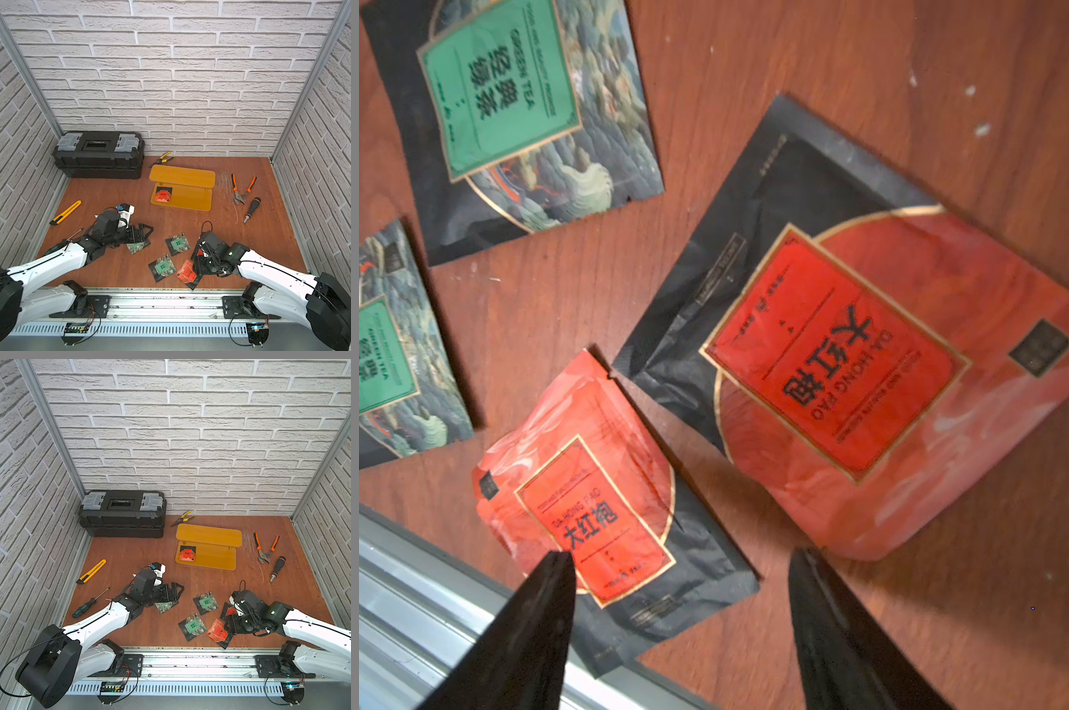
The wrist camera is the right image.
State whether the red tea bag at (844, 356) appears left or right of the gripper.
[1] left
[2] right
2
What is the depth gap between the gripper fingertips and the red tea bag at (844, 356), along the approach direction only?
0.026 m.
